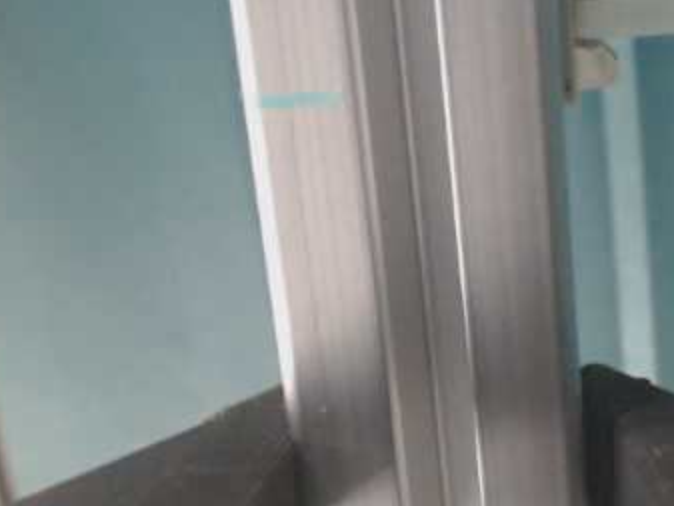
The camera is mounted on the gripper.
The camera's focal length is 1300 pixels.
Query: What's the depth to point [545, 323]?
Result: 12.7cm
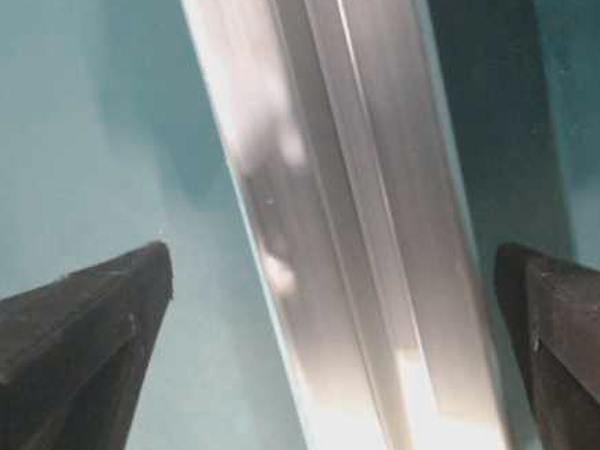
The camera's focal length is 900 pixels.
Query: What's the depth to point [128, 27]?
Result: 16.3cm
